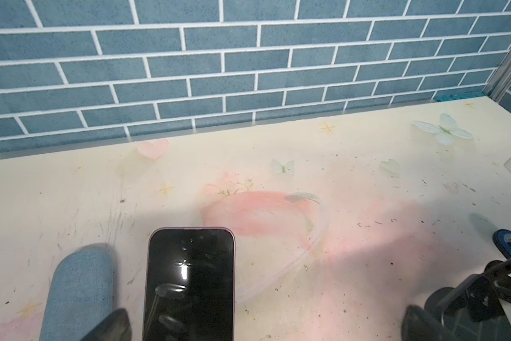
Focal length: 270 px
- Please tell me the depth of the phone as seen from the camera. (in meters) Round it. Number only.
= 0.22
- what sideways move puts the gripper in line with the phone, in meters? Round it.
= left 0.06
